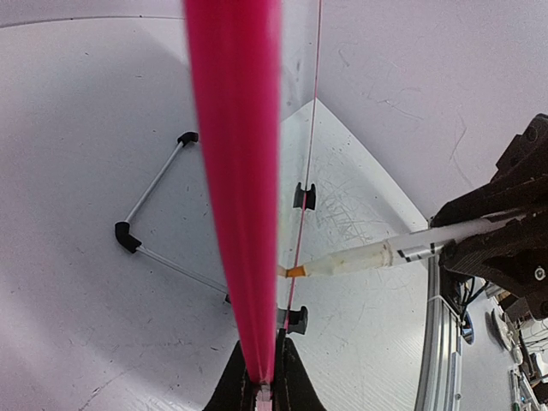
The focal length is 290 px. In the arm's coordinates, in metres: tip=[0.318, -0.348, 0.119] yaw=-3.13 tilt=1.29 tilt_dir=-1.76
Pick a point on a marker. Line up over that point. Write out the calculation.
Marker: pixel (385, 253)
Where the gripper would land: (168, 379)
Gap right in the image ≈ 0.021 m
Gap up in the image ≈ 0.024 m
Image right, in the arm's axes = (cos(yaw), sin(yaw)) = (cos(-3.13), sin(-3.13)) = (-1.000, -0.012)
Image up, in the arm's axes = (-sin(yaw), cos(yaw)) = (0.012, -1.000)
Move = gap right * image right + gap up * image up = 0.021 * (-1.000, -0.012) + 0.024 * (0.012, -1.000) = (-0.021, -0.024) m
New position = tip + move = (0.318, -0.348) + (-0.021, -0.024) = (0.297, -0.372) m
Length of the move = sqrt((-0.021)^2 + (-0.024)^2) = 0.032 m
Already lined up (within 0.02 m)? 0.032 >= 0.02, so no
